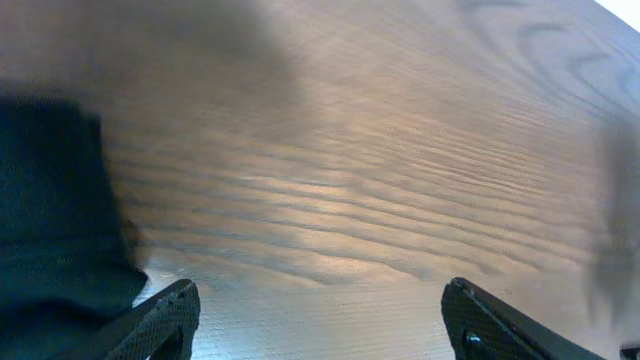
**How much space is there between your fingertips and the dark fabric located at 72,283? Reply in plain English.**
It measures 112 millimetres.

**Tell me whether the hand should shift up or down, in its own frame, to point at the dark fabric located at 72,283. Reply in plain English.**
The gripper should go down.

